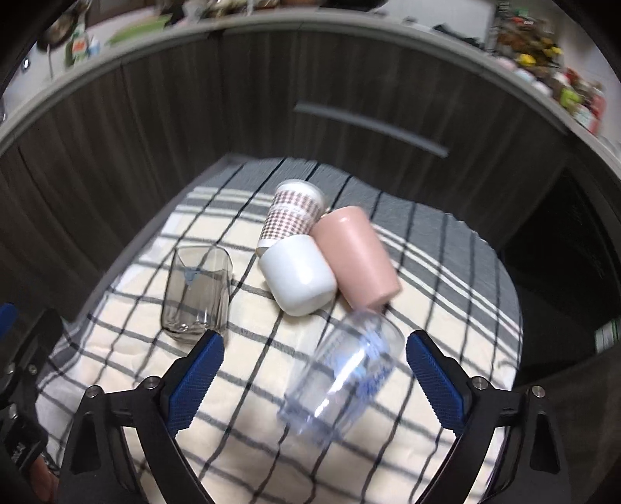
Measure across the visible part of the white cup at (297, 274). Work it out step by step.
Real span ~ 6.2 cm
Edge pixels: (271, 290), (324, 259)
Span in pixels = sqrt((324 - 271)**2 + (290 - 259)**2) = 61 px
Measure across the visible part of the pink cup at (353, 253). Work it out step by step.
Real span ~ 11.2 cm
Edge pixels: (331, 212), (381, 305)
Span in pixels = sqrt((381 - 331)**2 + (305 - 212)**2) = 106 px
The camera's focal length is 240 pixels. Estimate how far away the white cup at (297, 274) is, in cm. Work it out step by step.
Distance from the camera = focal length * real span / span in pixels = 240 * 6.2 / 61 = 24.4 cm
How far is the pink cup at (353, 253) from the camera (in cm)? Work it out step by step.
Distance from the camera = focal length * real span / span in pixels = 240 * 11.2 / 106 = 25.4 cm
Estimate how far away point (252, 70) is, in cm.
69.2
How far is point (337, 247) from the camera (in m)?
0.247
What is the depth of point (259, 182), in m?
0.386
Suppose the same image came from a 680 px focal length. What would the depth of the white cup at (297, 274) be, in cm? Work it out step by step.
Distance from the camera = focal length * real span / span in pixels = 680 * 6.2 / 61 = 69.1 cm
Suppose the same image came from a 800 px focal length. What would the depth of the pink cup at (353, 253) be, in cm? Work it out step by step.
Distance from the camera = focal length * real span / span in pixels = 800 * 11.2 / 106 = 84.5 cm
